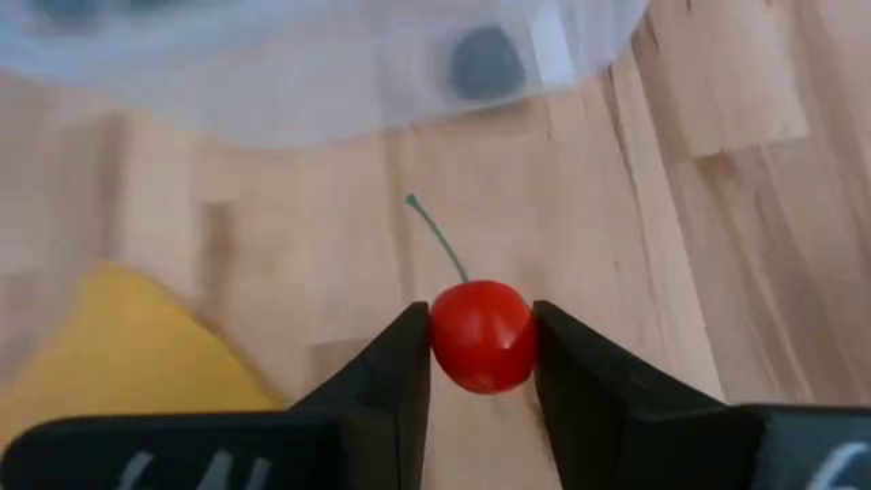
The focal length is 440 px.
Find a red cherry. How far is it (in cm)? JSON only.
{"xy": [482, 325], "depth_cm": 9.2}
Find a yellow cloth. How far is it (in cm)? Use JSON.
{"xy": [131, 360], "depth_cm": 16.9}
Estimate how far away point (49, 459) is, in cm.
3.6
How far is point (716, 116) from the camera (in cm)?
14.6
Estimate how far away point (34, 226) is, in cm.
20.6
